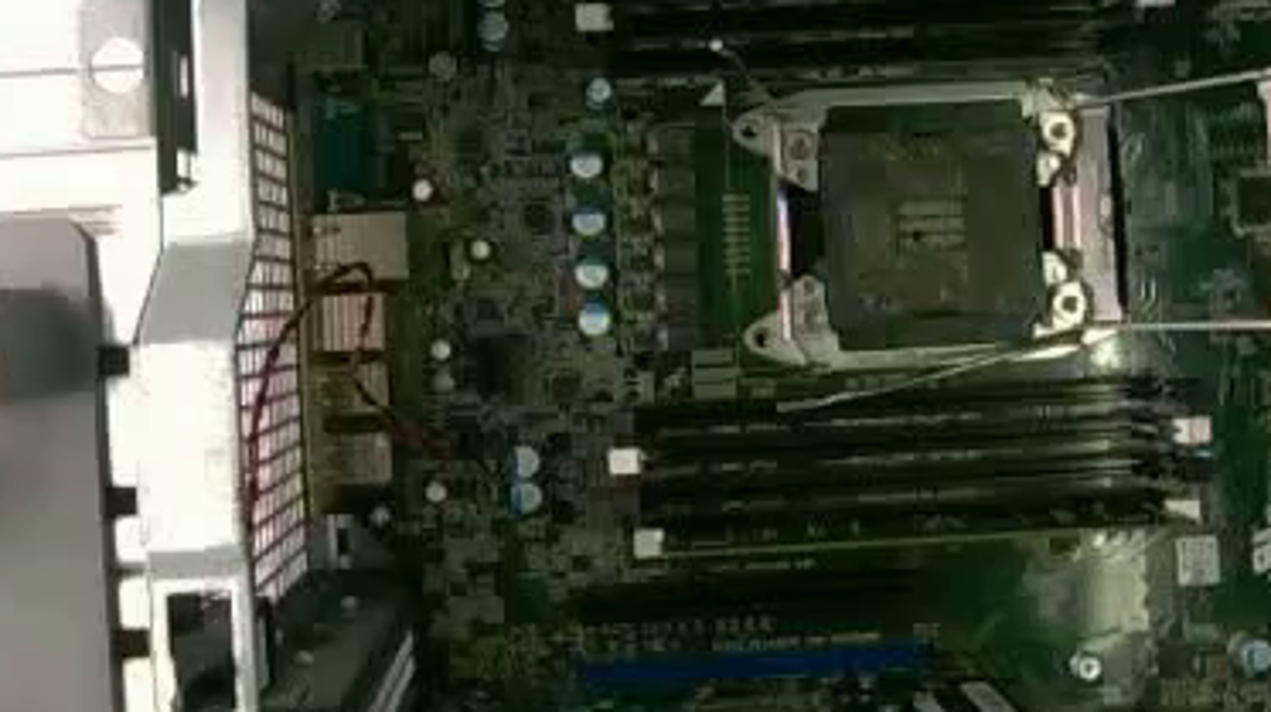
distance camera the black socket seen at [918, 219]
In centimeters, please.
Maybe 36.3 centimeters.
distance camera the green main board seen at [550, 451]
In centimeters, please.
Maybe 36.1 centimeters.
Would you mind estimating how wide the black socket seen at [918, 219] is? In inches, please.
Just about 2.2 inches.
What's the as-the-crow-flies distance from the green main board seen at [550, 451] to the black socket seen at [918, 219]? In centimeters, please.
It's about 11.6 centimeters.
